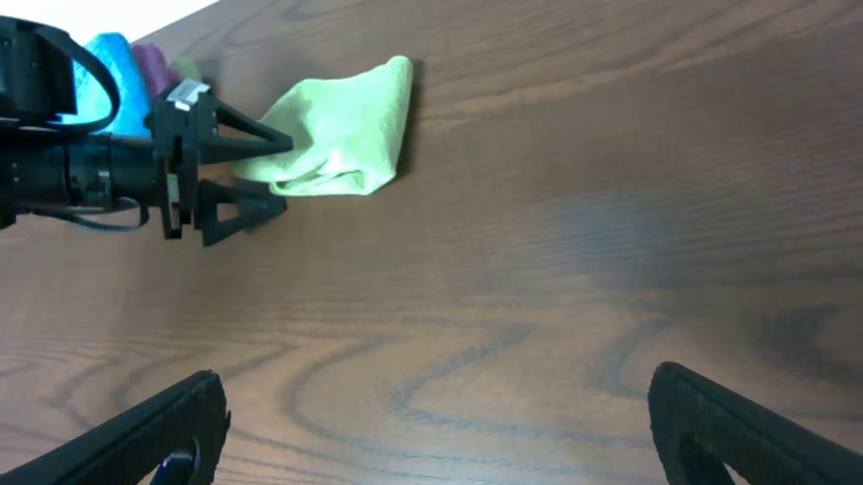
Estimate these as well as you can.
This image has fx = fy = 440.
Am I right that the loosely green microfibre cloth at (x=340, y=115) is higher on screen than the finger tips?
Yes.
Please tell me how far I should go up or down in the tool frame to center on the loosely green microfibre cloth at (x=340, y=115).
Up 1 cm.
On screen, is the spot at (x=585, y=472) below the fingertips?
Yes.
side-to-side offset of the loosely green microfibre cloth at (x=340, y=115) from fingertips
Left 8 cm.
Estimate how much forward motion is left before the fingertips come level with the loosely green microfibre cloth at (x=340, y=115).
About 34 cm.
